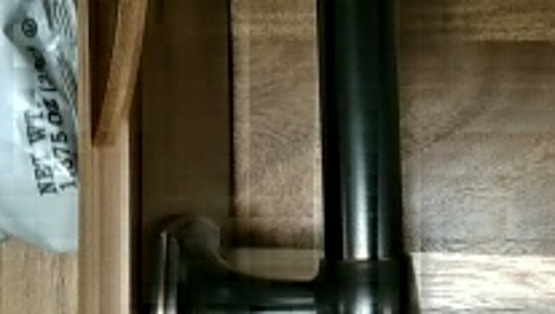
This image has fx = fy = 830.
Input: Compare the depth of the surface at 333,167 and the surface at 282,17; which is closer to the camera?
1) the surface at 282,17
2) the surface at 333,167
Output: 2) the surface at 333,167
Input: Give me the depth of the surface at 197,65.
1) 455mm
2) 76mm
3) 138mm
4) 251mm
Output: 4) 251mm
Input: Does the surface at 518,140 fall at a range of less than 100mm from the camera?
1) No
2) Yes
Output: 1) No
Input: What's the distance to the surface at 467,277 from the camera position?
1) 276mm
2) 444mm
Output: 1) 276mm
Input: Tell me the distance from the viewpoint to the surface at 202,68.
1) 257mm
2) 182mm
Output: 1) 257mm
